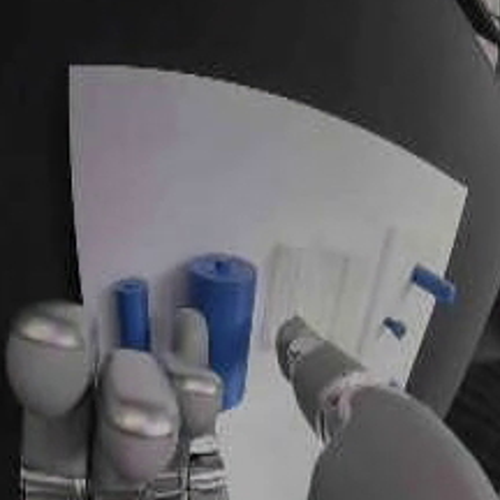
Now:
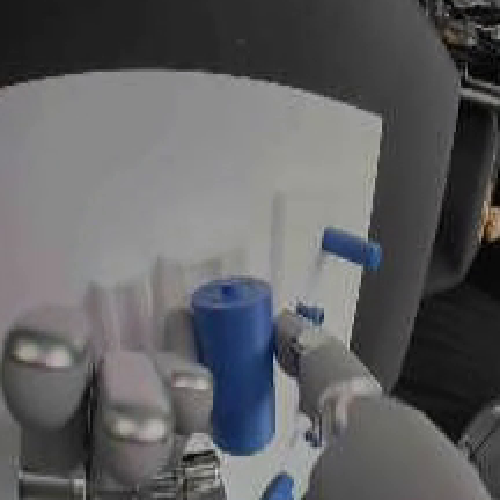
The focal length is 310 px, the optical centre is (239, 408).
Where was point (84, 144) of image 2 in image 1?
[289, 146]
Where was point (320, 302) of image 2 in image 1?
[398, 323]
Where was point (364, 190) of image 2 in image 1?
[444, 244]
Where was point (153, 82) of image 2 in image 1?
[333, 122]
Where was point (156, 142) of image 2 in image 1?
[327, 163]
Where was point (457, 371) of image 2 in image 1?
[495, 447]
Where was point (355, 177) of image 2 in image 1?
[439, 230]
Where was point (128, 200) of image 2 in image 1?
[304, 194]
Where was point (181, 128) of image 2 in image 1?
[342, 159]
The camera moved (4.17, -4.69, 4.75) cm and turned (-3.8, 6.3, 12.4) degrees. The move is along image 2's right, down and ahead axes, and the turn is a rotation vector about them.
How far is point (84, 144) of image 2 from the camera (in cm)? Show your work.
Match in image 1: (289, 146)
Lens distortion: too large to triangulate
Depth by eye: about 8.8 cm
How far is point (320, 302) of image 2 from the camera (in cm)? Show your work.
Match in image 1: (398, 323)
Lens distortion: too large to triangulate
Depth by eye: about 25.2 cm
